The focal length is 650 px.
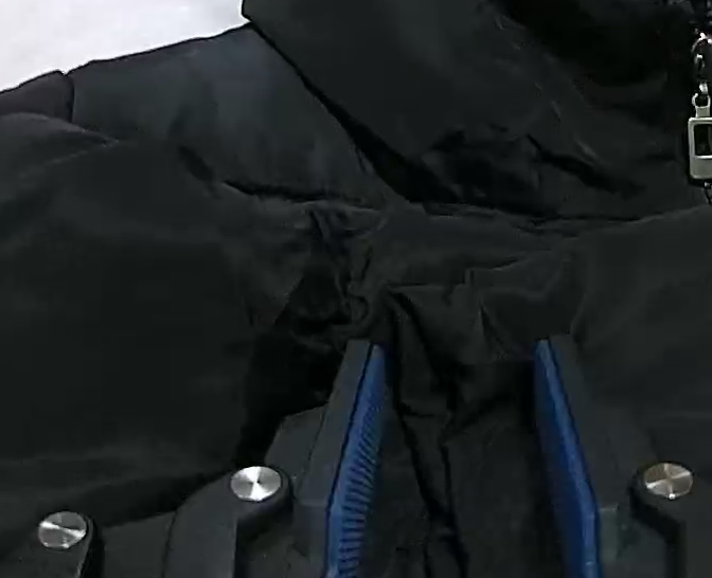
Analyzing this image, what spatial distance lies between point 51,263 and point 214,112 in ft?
0.192

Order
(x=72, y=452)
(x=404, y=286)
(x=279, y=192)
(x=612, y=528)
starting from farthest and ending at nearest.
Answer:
(x=279, y=192)
(x=404, y=286)
(x=72, y=452)
(x=612, y=528)

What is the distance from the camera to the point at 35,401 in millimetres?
111

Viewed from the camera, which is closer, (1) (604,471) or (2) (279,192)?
(1) (604,471)

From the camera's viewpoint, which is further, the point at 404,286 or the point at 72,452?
the point at 404,286

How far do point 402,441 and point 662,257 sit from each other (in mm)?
66

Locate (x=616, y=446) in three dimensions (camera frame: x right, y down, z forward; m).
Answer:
(0.036, 0.023, 0.086)

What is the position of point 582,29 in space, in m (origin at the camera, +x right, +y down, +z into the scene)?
(0.060, -0.070, 0.158)

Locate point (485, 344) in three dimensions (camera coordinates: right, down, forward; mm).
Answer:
(25, 11, 123)

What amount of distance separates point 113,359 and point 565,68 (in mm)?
129

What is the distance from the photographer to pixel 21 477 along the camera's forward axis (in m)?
0.104

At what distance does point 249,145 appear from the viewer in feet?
0.505

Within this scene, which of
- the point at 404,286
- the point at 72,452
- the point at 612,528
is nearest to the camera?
the point at 612,528

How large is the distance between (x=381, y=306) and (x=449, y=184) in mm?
40

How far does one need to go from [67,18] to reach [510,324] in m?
0.191

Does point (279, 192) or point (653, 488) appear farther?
point (279, 192)

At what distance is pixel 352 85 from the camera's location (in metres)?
0.155

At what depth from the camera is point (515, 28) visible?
158 millimetres

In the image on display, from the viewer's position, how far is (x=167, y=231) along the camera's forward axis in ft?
0.417

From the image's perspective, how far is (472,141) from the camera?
5.86 inches

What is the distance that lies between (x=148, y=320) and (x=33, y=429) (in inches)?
1.23

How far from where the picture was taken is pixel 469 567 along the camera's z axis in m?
0.103

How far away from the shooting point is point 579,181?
152 millimetres
